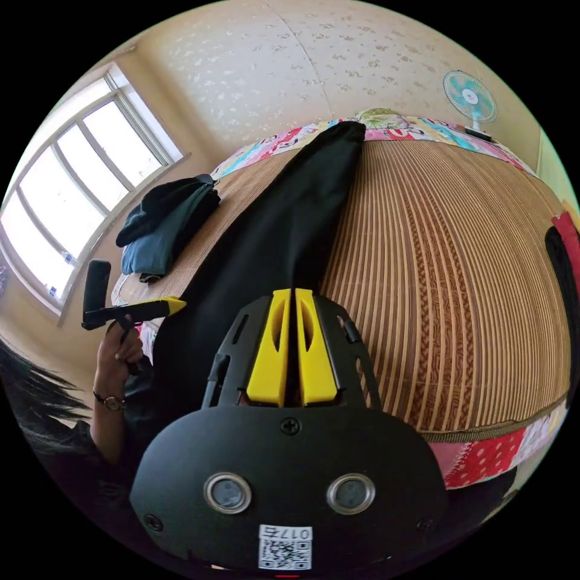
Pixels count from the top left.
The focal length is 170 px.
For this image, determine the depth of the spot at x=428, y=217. Roughly 18 centimeters
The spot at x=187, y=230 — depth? Roughly 41 centimeters
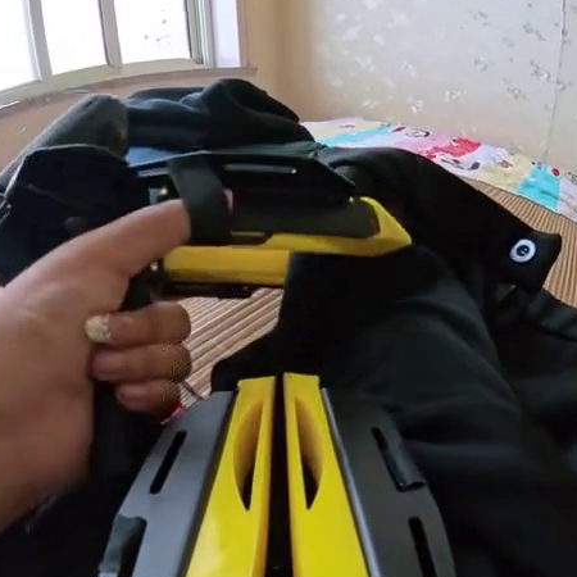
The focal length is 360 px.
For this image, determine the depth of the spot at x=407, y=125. Roughly 154 centimeters
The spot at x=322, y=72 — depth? Roughly 170 centimeters
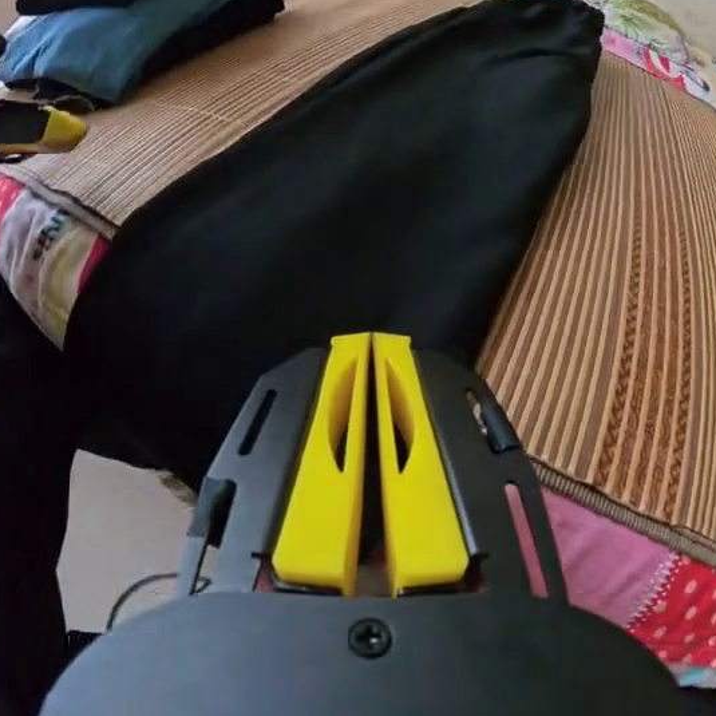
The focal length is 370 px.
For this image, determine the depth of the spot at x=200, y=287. Roughly 19 centimeters
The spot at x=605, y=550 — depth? Roughly 15 centimeters
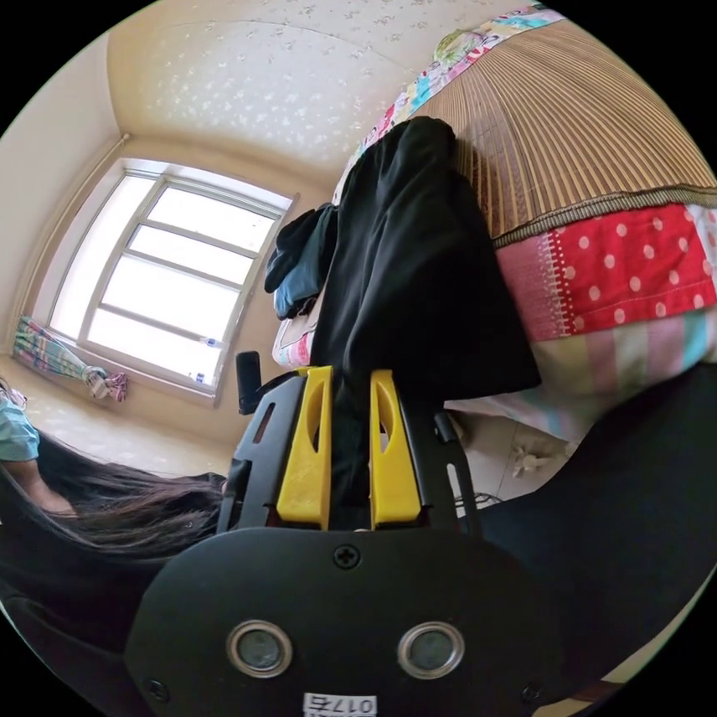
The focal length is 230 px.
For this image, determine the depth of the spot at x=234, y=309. Roughly 167 centimeters
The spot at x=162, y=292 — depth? Roughly 148 centimeters
